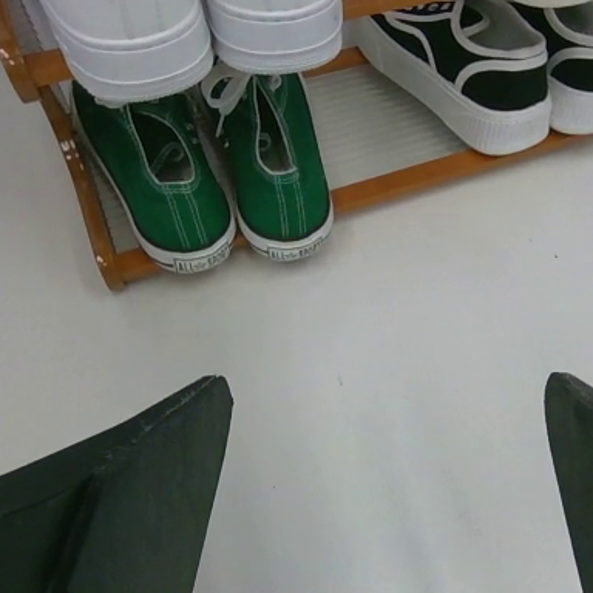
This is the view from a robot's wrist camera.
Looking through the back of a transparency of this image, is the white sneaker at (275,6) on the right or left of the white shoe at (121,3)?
Left
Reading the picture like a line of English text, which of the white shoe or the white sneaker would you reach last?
The white sneaker
